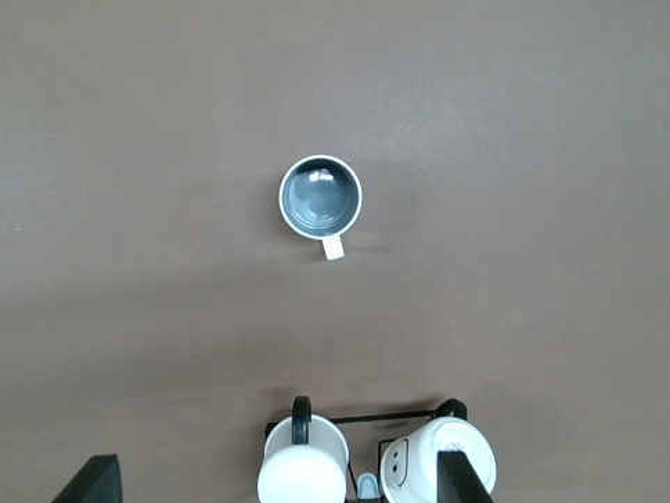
Depth of pixel <177, 232> from the viewer? Answer: About 62.7 cm
distance pixel <61, 424> and pixel <94, 15> Answer: About 49.1 cm
From where this photo was taken, how far away is pixel <335, 366>? Answer: About 65.3 cm
How far from the camera would you say pixel <151, 385> is? Answer: About 65.1 cm
What depth does the camera see pixel <613, 430> at? Answer: About 67.2 cm
Give the depth of pixel <331, 347> relative to the camera. Answer: About 65.0 cm
Pixel <61, 424> — depth? Answer: About 65.4 cm
20 cm: is pixel <94, 15> farther than that from the camera? Answer: Yes
